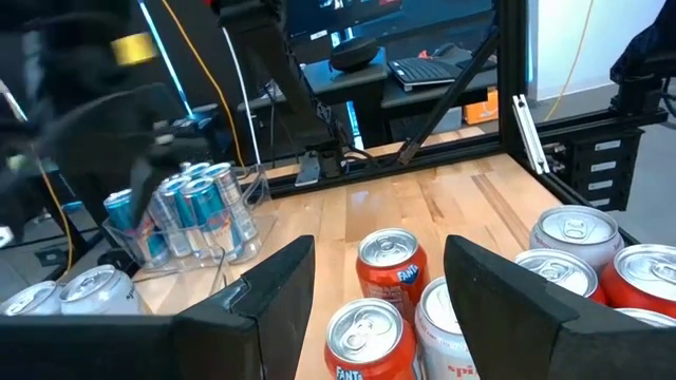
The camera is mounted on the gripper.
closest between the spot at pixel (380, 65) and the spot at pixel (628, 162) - the spot at pixel (628, 162)
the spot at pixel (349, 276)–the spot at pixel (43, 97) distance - 0.371 meters
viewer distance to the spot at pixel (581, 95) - 2.837 meters
